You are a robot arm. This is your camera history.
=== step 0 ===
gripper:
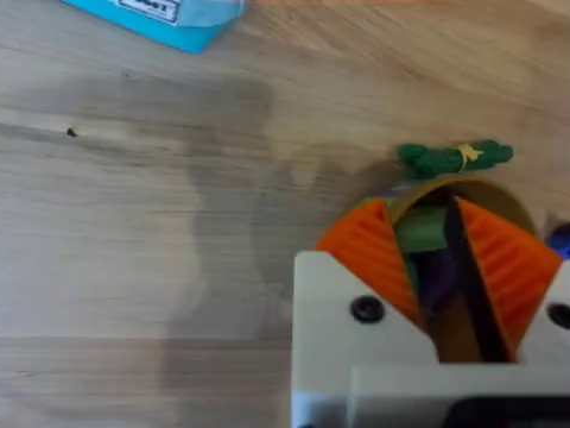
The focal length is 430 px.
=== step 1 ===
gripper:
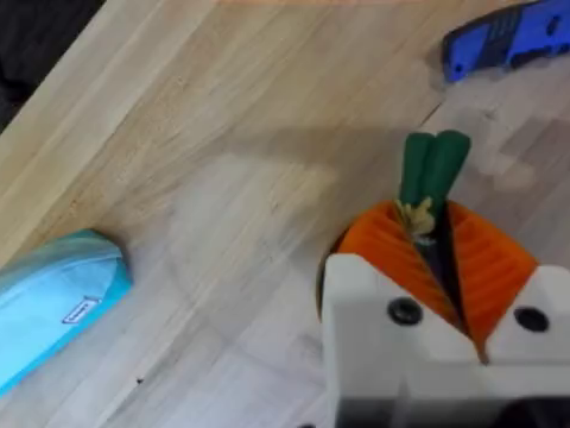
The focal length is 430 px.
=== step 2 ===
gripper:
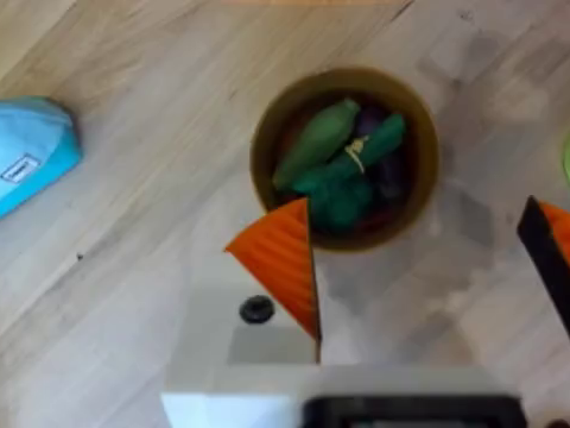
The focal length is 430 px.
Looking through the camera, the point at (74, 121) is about 432 mm away.
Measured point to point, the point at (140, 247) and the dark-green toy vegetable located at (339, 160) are 221 mm apart.
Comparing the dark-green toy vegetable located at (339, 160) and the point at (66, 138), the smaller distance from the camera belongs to the dark-green toy vegetable located at (339, 160).
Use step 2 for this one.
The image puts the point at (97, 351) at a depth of 438 mm.
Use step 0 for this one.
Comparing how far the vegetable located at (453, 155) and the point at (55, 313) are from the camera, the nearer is the point at (55, 313).
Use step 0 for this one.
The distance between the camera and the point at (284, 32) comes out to 320 mm.
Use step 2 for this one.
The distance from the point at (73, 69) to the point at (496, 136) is 402 mm.
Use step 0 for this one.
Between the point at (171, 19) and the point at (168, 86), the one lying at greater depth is the point at (168, 86).
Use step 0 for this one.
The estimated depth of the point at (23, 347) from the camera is 290 mm.
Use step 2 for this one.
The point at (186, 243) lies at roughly 422 mm from the camera.
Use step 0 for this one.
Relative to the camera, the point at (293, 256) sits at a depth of 340 mm.
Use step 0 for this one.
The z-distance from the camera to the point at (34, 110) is 279 mm.
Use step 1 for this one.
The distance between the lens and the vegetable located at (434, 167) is 187 mm.
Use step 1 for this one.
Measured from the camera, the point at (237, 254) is 426 mm away.
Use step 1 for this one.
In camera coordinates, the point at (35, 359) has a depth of 422 mm.
